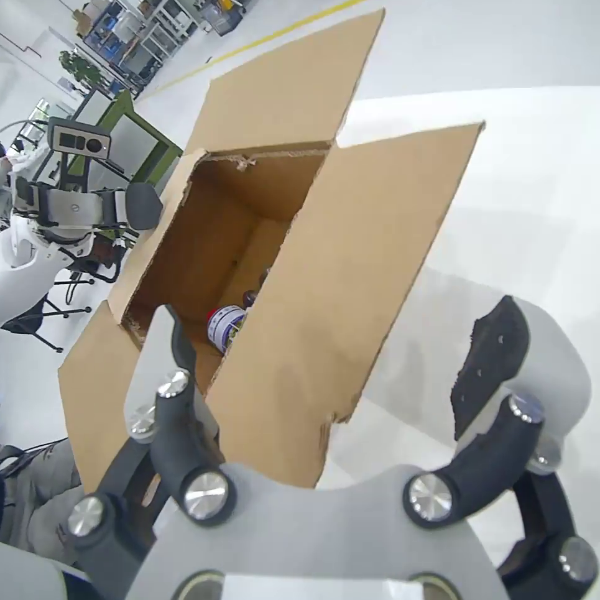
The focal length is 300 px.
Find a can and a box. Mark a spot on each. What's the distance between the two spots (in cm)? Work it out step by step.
Can: pixel (225, 323), depth ~ 37.8 cm
Box: pixel (335, 252), depth ~ 16.0 cm
Difference in the image plane ~ 15.3 cm
Depth difference = 37.8 - 16.0 = 21.8 cm
Total distance = sqrt(difference in the image plane**2 + depth difference**2) = sqrt(15.3**2 + 21.8**2) = 26.6 cm
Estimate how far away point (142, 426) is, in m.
0.077
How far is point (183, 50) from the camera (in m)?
4.345
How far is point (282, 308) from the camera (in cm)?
17.5
